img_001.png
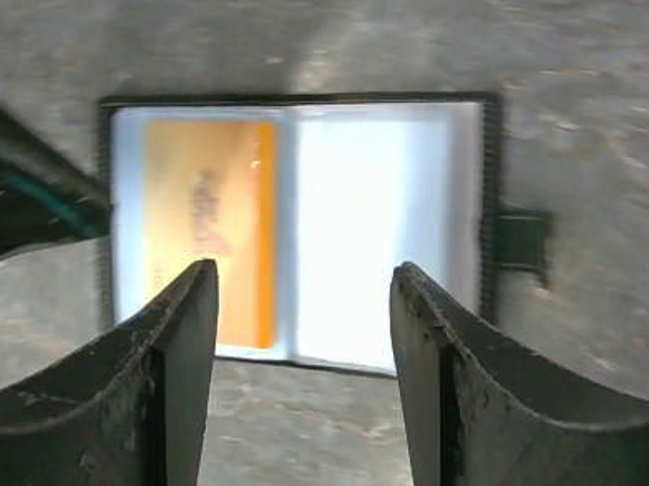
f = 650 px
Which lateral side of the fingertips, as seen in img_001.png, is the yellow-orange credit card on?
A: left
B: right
A

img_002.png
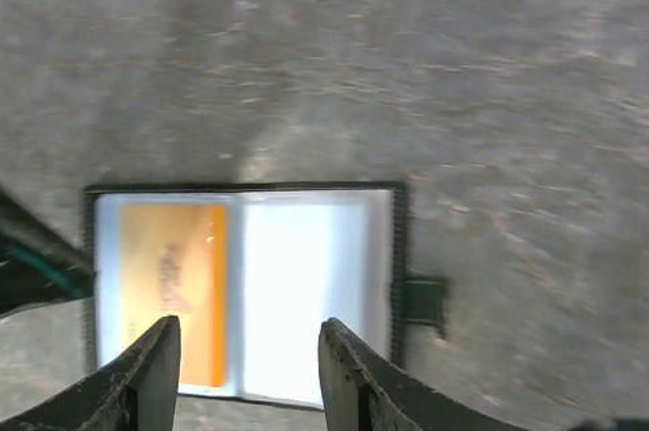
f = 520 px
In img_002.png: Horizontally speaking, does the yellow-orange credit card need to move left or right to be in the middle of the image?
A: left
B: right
B

